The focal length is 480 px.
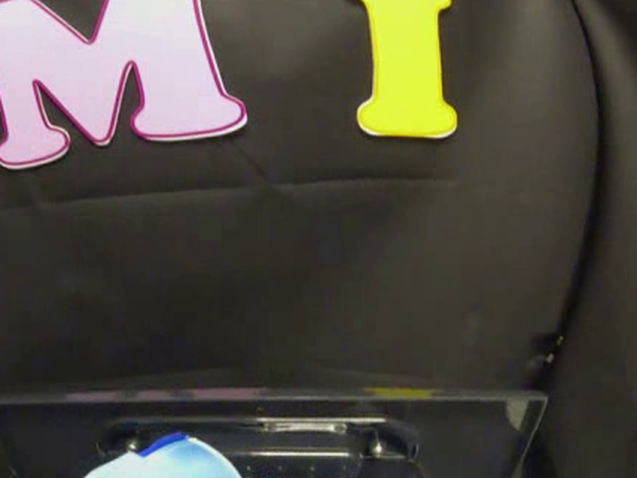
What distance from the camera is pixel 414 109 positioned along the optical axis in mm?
668

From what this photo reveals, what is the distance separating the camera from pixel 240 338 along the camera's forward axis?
75.3cm

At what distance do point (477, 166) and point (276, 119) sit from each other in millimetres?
313

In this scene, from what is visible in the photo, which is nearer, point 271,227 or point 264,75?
point 264,75

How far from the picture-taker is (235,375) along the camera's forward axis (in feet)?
2.551

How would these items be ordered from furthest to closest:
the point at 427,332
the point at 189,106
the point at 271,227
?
the point at 427,332 > the point at 271,227 > the point at 189,106

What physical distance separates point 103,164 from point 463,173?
52.7 cm

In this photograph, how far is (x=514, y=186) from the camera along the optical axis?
734 mm

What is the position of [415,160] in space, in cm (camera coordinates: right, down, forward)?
(15.1, -13.8, 69.7)

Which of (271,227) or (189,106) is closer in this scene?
(189,106)

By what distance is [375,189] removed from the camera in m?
0.703

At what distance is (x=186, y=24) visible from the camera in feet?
1.886

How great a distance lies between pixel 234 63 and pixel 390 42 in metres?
0.225

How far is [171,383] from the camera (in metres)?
0.761

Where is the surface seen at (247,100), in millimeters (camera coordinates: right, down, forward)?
(-79, -218, 628)

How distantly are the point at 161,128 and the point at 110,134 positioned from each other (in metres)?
0.070

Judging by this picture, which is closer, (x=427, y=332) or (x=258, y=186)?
(x=258, y=186)

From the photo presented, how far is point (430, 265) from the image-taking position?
29.88 inches

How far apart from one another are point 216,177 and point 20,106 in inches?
11.95

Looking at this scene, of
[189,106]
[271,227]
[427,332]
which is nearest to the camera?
[189,106]

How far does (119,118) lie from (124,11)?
0.185 metres

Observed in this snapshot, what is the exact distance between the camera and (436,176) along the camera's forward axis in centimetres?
71.0

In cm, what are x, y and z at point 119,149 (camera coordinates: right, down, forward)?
(-25.9, -15.1, 61.7)
